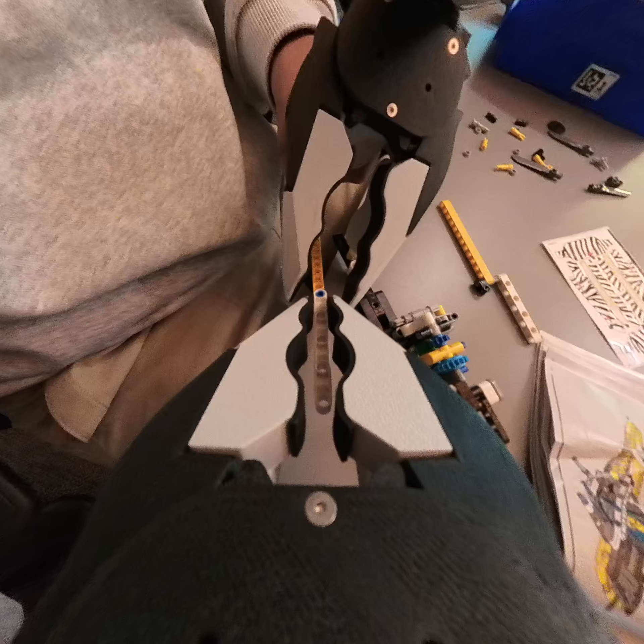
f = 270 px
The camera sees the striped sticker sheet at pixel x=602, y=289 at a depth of 0.283 metres.
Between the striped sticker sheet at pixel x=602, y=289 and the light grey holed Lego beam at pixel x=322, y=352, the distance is 0.332 metres.
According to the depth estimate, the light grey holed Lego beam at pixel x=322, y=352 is 0.137 metres from the camera.
